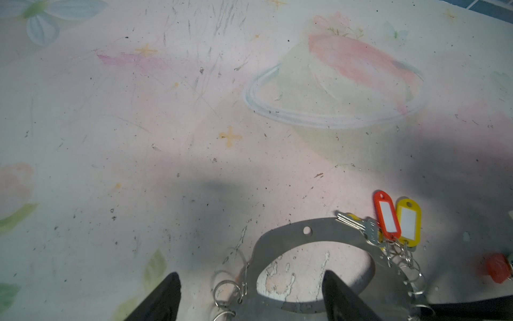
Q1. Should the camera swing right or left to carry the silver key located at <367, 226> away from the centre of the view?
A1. Left

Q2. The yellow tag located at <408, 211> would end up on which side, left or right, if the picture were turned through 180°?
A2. Left

